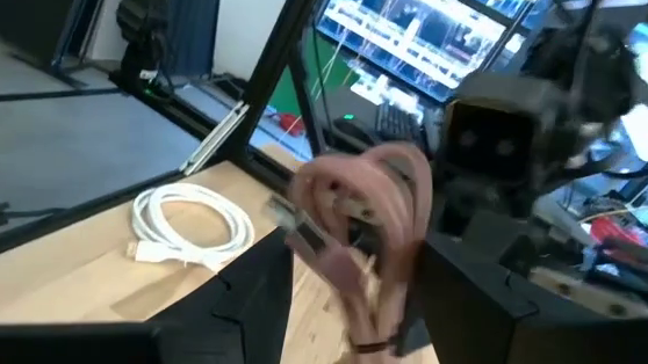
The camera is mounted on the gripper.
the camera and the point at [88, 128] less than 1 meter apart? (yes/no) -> no
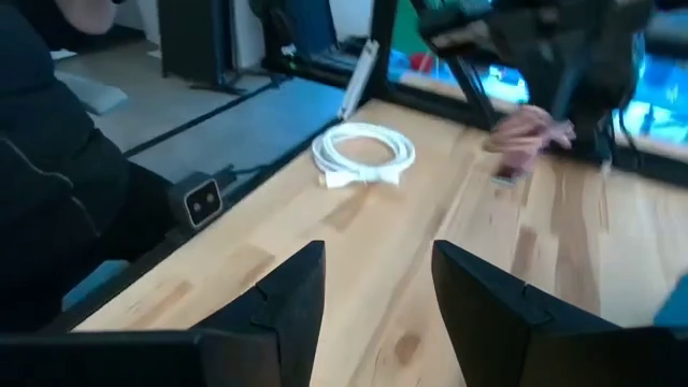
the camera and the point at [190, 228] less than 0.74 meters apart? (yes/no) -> yes
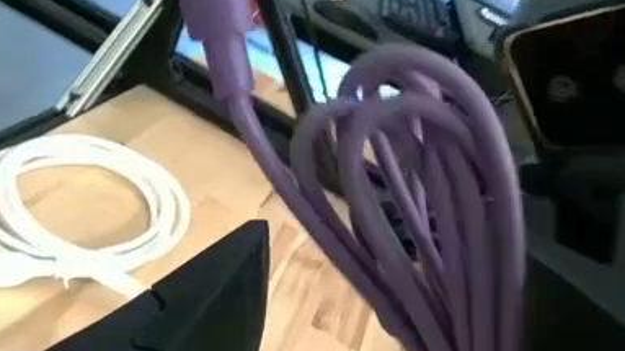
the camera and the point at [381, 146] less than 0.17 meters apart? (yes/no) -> yes
